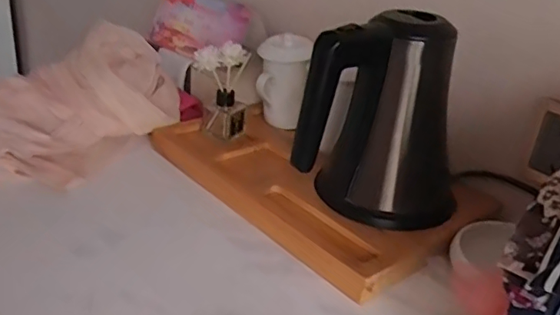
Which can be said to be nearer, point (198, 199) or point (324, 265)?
point (198, 199)

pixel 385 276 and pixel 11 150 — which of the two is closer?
pixel 385 276

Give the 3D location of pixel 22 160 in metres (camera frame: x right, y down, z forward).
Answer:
(-0.304, 0.003, 0.655)

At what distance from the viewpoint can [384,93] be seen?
557 millimetres

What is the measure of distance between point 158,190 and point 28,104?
22.0 centimetres

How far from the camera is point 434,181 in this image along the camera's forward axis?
599mm

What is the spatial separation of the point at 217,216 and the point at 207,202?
26mm

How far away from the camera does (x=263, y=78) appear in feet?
2.454

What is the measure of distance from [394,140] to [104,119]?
393 mm

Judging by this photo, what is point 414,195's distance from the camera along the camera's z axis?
595mm

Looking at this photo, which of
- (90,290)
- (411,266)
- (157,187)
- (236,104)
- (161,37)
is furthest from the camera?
(161,37)

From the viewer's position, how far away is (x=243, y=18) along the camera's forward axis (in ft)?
2.741

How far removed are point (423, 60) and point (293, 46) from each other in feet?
0.826

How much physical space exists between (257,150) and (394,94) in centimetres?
22.0

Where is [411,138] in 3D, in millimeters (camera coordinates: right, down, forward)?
(133, -19, 577)

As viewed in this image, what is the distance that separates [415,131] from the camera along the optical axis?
576mm

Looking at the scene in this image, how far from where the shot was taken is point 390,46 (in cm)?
52.0

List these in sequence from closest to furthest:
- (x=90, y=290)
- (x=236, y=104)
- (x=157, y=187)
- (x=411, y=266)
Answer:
(x=90, y=290) → (x=411, y=266) → (x=157, y=187) → (x=236, y=104)

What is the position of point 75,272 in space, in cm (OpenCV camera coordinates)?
(-18.4, 10.4, 50.2)

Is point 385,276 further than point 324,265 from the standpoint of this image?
No

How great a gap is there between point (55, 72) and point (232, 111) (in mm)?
230

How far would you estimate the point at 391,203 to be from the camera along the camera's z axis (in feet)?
1.937

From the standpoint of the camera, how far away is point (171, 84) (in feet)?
2.589
